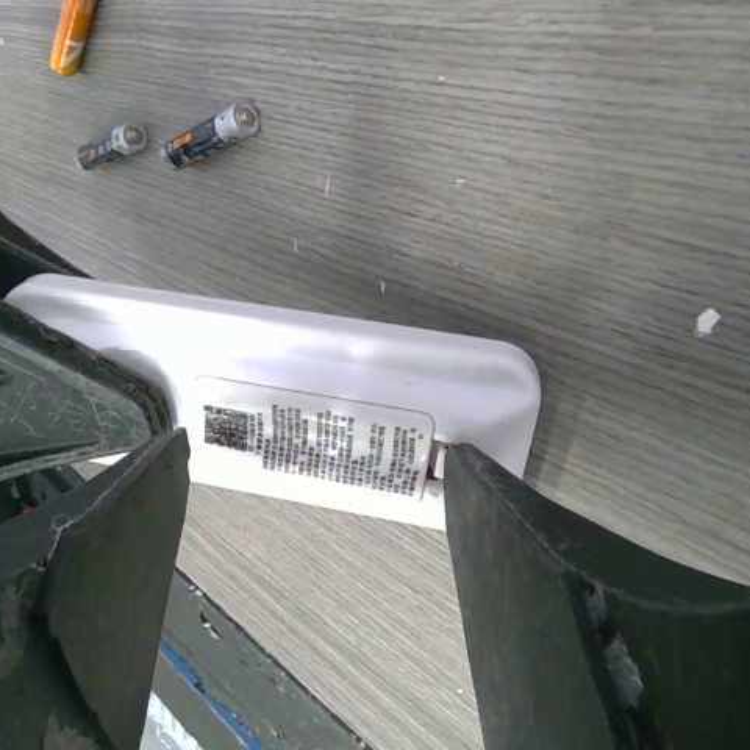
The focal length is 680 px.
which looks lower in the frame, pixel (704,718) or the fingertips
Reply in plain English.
Pixel (704,718) is lower in the frame.
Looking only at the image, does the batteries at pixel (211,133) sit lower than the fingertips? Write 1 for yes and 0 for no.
0.
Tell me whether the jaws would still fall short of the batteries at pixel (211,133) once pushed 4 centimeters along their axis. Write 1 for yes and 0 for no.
1
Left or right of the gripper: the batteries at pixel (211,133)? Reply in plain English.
In the photo, the batteries at pixel (211,133) is found to the left of the gripper.
